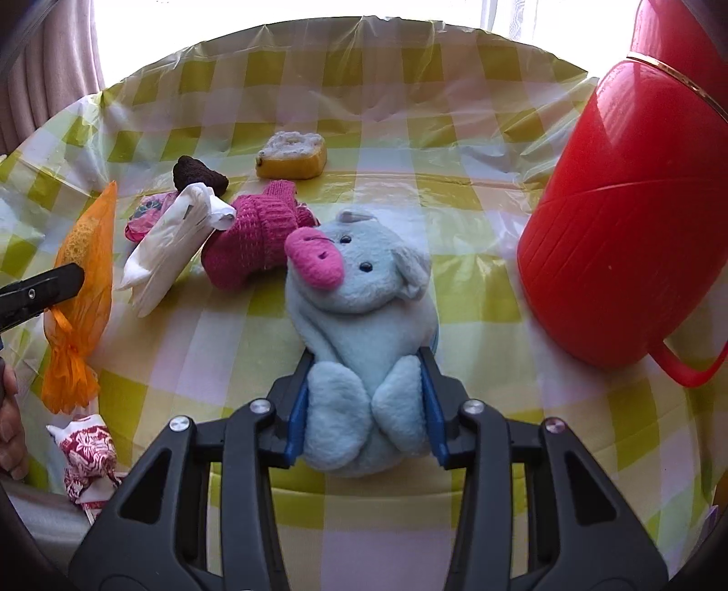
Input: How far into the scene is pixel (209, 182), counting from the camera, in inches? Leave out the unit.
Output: 8.4
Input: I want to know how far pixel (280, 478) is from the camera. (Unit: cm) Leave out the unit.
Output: 9.9
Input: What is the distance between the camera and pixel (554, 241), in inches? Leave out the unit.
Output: 5.1
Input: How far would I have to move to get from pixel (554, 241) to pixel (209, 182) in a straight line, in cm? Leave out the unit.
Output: 26.9
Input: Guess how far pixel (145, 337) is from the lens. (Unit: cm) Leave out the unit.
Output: 13.9
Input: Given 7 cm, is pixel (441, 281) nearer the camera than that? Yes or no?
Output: No
